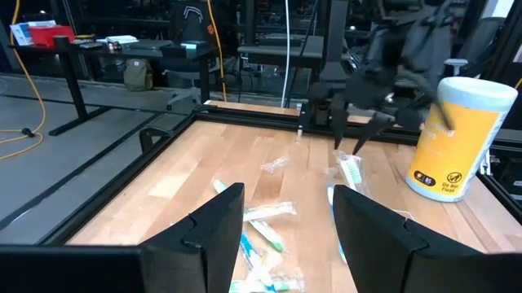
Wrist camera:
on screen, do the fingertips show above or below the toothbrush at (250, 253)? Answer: above
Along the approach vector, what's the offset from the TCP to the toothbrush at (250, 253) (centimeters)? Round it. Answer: ~21 cm
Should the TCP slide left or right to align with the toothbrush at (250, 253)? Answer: left
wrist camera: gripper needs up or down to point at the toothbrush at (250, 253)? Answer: down
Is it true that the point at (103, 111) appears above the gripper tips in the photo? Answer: yes
